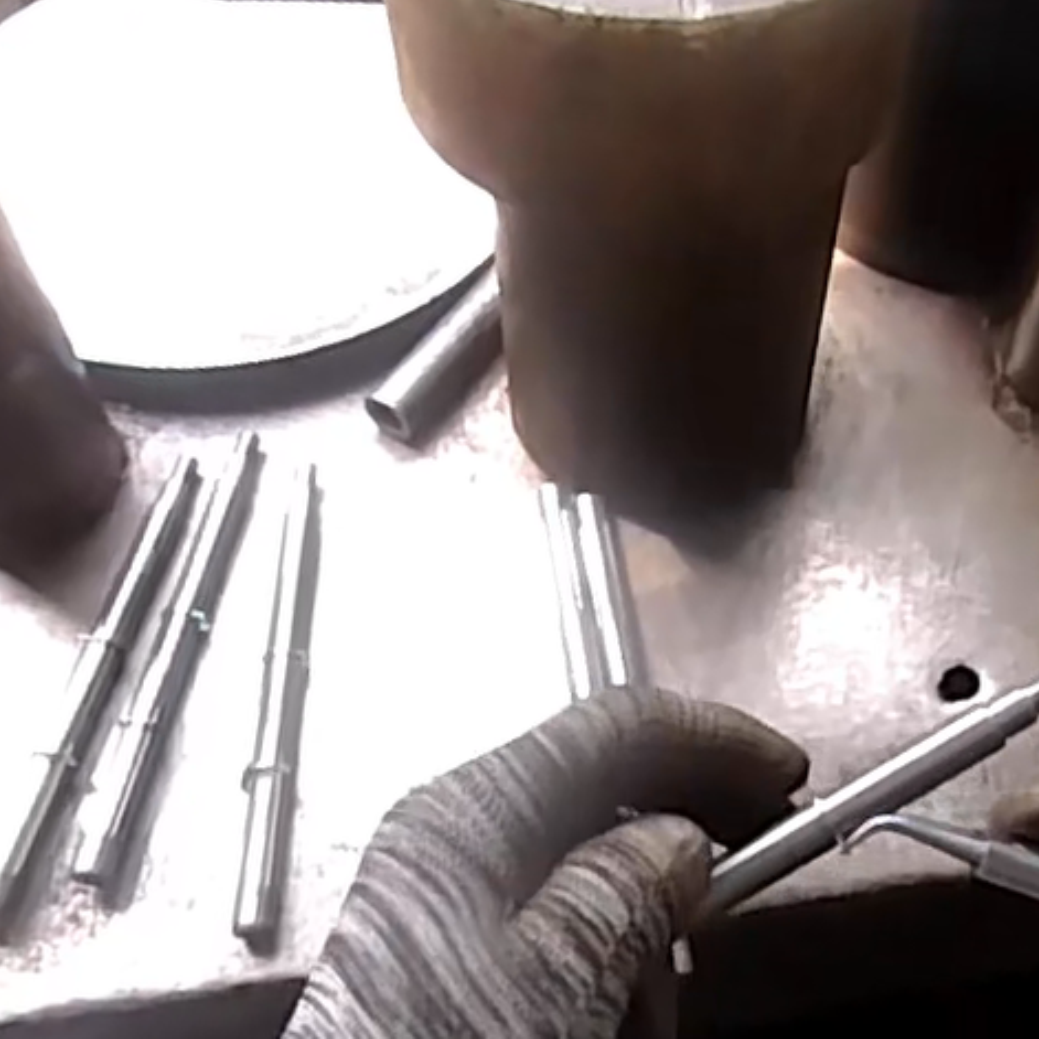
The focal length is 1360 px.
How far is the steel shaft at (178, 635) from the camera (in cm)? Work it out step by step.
Endpoints: (249, 436), (84, 882)
True span ~ 15.6 cm
Span in the image = sqrt((249 - 84)**2 + (882 - 436)**2) = 476 px
Distance from the camera = focal length * true span / span in the image = 1360 * 15.6 / 476 = 44.6 cm
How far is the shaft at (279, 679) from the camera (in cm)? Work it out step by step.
Endpoints: (300, 472), (254, 952)
True span ~ 15.6 cm
Span in the image = sqrt((300 - 254)**2 + (952 - 472)**2) = 482 px
Distance from the camera = focal length * true span / span in the image = 1360 * 15.6 / 482 = 44.0 cm
